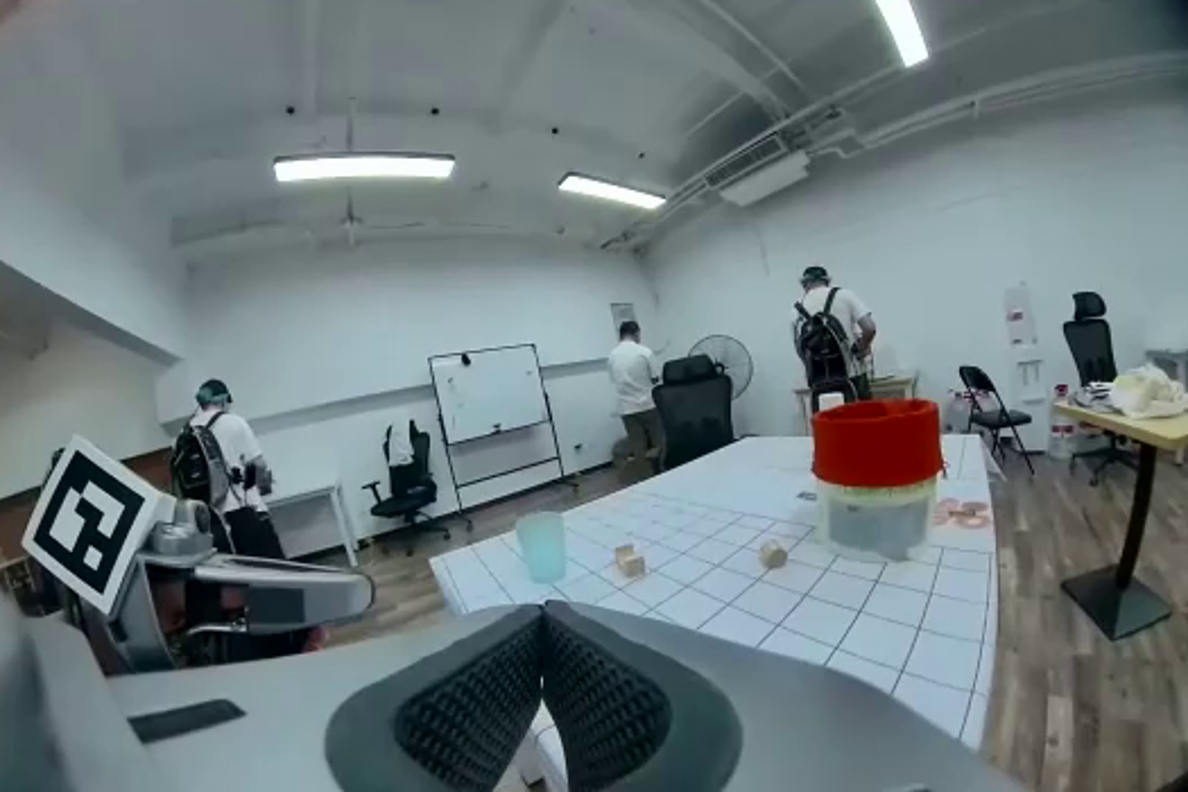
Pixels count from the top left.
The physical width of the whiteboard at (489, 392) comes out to 115 cm.
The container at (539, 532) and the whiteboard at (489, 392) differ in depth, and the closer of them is the container.
